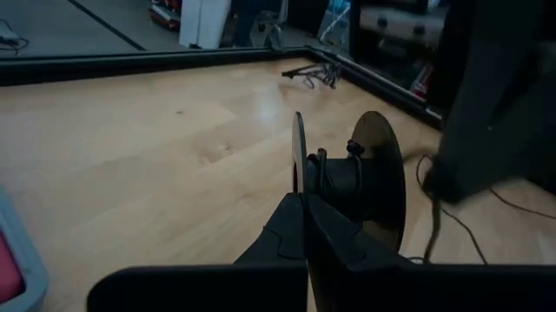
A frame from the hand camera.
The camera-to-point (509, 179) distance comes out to 0.088 m.
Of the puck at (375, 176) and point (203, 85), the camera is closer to the puck at (375, 176).
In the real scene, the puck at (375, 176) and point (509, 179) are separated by 0.055 m, point to point.
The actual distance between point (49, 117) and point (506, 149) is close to 0.304 m.
